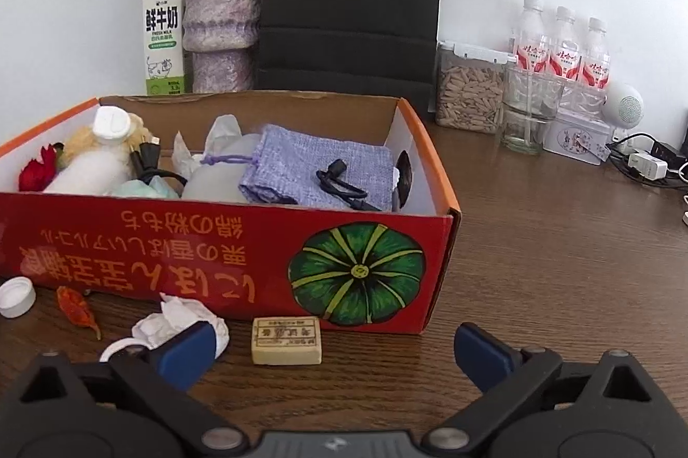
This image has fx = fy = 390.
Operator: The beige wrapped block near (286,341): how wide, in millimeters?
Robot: approximately 32 mm
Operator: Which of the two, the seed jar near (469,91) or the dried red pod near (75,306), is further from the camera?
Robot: the seed jar
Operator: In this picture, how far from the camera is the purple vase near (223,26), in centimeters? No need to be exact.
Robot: approximately 50 cm
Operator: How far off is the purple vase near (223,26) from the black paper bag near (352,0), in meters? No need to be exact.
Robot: approximately 0.19 m
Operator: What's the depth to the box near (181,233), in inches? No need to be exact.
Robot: approximately 6 in
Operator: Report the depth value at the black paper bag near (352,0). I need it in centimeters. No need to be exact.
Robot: approximately 46 cm
